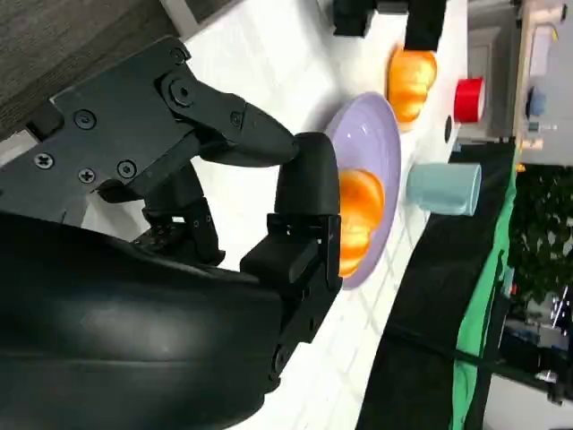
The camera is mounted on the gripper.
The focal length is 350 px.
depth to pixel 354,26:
0.28 metres.
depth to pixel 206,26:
0.20 metres.
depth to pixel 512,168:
1.03 metres.
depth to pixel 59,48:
0.73 metres.
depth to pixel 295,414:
0.37 metres.
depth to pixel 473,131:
1.93 metres.
